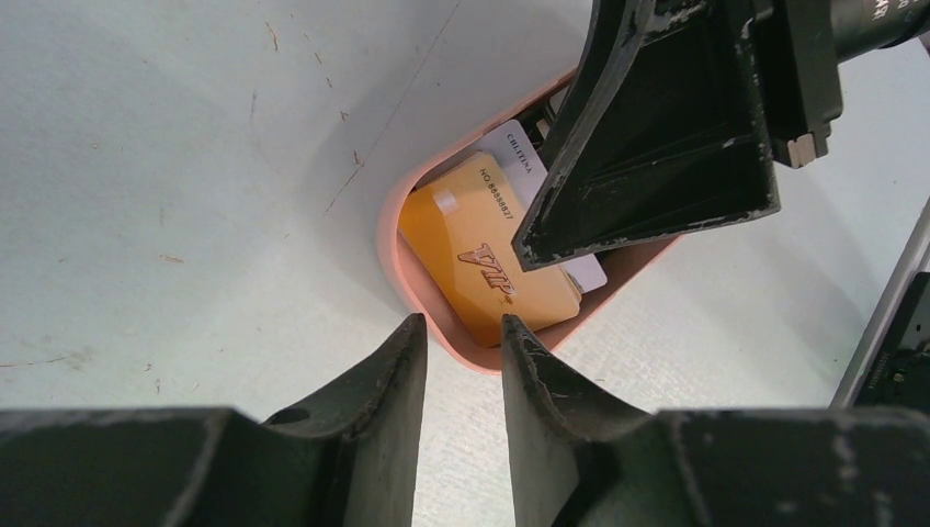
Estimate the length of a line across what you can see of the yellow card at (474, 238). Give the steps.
Actual span ≈ 8.2 cm
Opposite edges: (437, 180), (532, 329)
Span in pixels = √((532 - 437)² + (329 - 180)²) = 177 px
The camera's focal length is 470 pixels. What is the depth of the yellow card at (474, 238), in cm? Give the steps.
Distance = focal length · actual span / span in pixels = 470 · 8.2 / 177 = 21.8 cm
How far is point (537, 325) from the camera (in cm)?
22.1
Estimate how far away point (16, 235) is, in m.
0.172
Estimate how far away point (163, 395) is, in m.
0.194
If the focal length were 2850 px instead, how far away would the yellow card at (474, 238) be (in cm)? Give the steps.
Distance = focal length · actual span / span in pixels = 2850 · 8.2 / 177 = 132.0 cm
